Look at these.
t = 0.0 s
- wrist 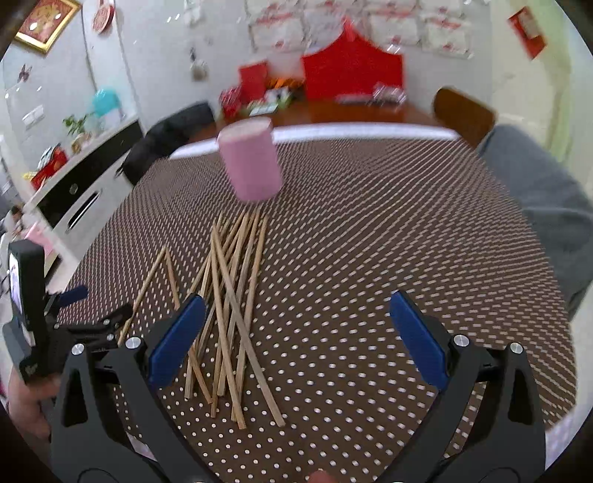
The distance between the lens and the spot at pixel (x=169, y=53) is 32.4 in.
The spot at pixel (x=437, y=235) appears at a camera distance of 10.0 in.
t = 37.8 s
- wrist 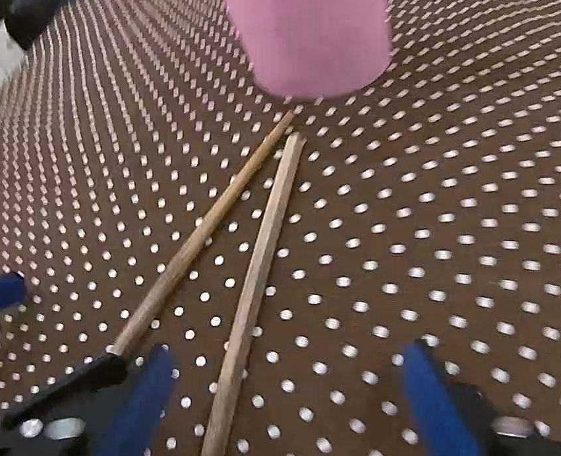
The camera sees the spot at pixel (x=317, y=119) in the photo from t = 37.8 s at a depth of 7.9 in.
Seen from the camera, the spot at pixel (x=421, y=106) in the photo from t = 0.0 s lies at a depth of 34.8 in.
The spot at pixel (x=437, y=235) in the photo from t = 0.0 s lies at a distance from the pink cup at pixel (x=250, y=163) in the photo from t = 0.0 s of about 10.8 in.
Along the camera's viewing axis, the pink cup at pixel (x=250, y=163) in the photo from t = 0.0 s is 12.5 in out.
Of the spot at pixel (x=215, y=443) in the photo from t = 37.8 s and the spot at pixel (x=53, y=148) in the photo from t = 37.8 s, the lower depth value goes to the spot at pixel (x=215, y=443) in the photo from t = 37.8 s.
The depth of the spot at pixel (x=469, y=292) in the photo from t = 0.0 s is 7.4 in.
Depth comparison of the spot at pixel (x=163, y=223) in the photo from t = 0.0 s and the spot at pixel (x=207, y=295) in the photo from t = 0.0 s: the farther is the spot at pixel (x=163, y=223) in the photo from t = 0.0 s.
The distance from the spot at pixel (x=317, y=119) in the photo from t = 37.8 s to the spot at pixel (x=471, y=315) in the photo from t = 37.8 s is 4.8 in.
